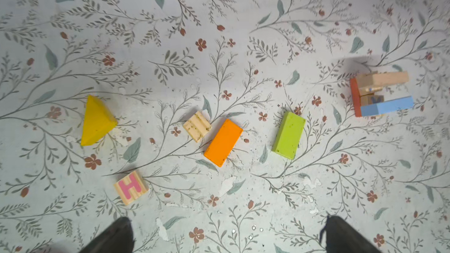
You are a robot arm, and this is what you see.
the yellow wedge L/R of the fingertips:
Left
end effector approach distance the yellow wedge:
0.154 m
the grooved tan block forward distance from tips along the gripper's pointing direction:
0.180 m
